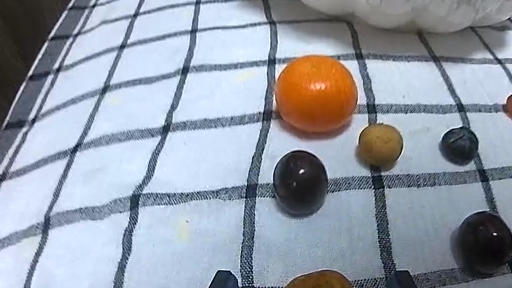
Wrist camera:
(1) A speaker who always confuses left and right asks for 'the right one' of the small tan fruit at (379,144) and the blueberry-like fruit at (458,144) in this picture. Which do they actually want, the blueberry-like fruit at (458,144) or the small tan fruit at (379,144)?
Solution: The small tan fruit.
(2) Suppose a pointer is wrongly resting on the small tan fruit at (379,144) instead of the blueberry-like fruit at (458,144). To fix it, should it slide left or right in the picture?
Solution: Right.
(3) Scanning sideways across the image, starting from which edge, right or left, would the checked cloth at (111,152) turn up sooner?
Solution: Left.
